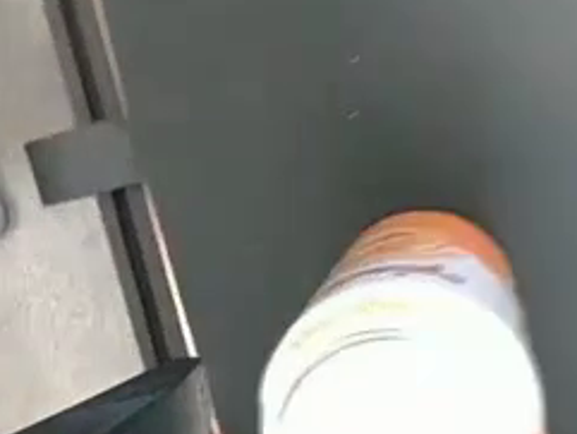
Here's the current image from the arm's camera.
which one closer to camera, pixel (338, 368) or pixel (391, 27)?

pixel (338, 368)

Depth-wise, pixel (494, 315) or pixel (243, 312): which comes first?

pixel (494, 315)

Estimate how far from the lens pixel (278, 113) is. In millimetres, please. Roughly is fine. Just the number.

284

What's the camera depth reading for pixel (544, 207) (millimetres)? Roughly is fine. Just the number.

265

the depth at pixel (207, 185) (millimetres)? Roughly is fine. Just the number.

294

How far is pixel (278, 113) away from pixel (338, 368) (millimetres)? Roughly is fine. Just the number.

134

